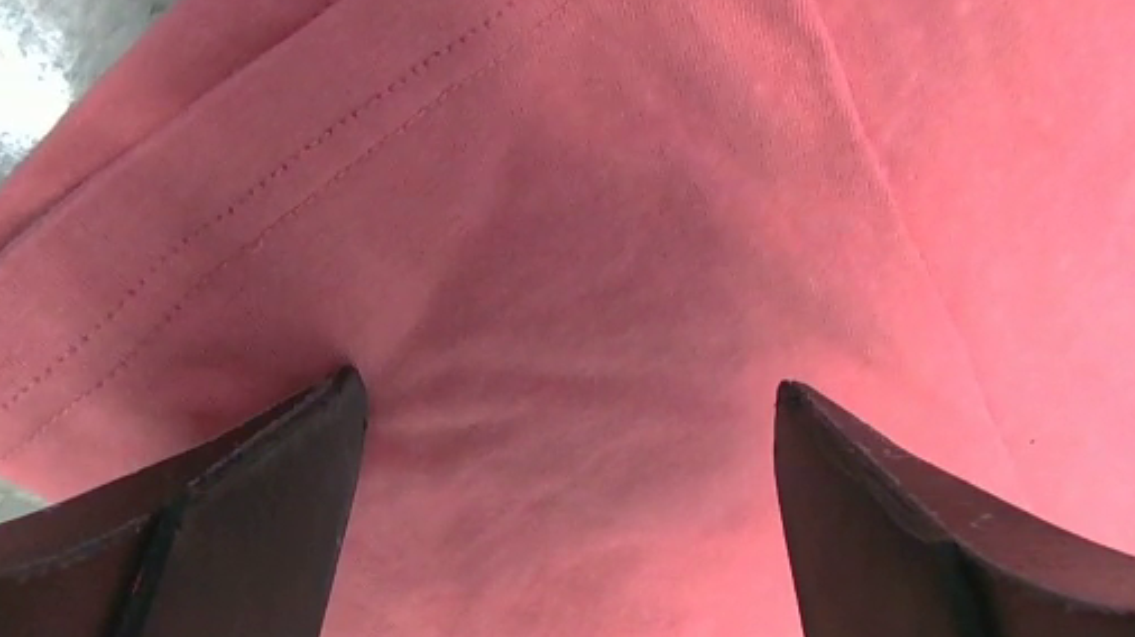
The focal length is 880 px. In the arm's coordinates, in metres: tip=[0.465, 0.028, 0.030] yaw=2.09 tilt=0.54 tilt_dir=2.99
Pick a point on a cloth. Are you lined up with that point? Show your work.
Cloth: pixel (656, 84)
Spot straight below the gripper: (541, 354)
Offset right in the picture ≈ 0.020 m
Offset up in the picture ≈ 0.049 m
Picture right, in the arm's axes = (cos(yaw), sin(yaw)) = (cos(2.09), sin(2.09)) = (-0.496, 0.868)
Picture up, in the arm's axes = (-sin(yaw), cos(yaw)) = (-0.868, -0.496)
Move = offset right · picture right + offset up · picture up = 0.020 · (-0.496, 0.868) + 0.049 · (-0.868, -0.496) = (-0.052, -0.007) m
Goal = tip + move = (0.465, 0.028) + (-0.052, -0.007) = (0.413, 0.021) m
Length of the move = √((-0.052)² + (-0.007)²) = 0.052 m
Lined up (within 0.02 m)? 0.052 ≥ 0.02, so no
